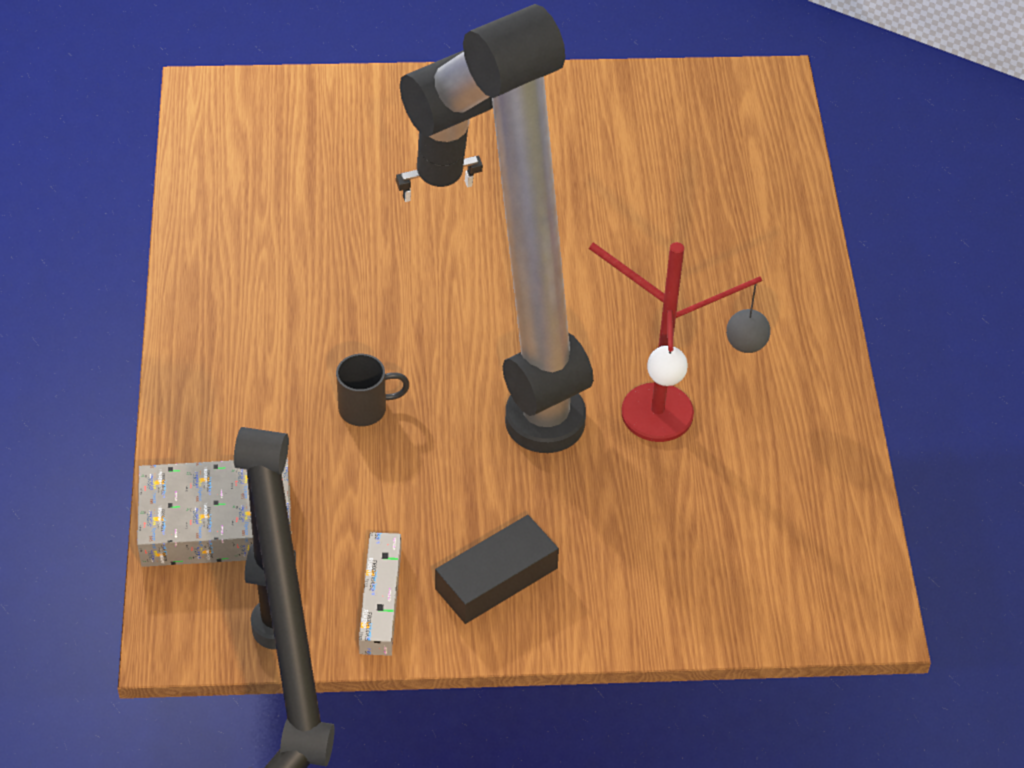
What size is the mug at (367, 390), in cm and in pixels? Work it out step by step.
True size ≈ 9.8 cm
Opposite edges: (339, 363), (385, 408)
Size in the image = √((385 − 339)² + (408 − 363)²) = 64 px
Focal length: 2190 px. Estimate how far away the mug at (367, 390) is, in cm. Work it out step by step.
Depth = focal length × true size / size in the image = 2190 × 9.8 / 64 = 335.3 cm
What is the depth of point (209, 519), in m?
3.15
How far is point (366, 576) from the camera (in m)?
3.12
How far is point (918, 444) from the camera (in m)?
4.31
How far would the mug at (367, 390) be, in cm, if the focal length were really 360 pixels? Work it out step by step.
Depth = focal length × true size / size in the image = 360 × 9.8 / 64 = 55.1 cm
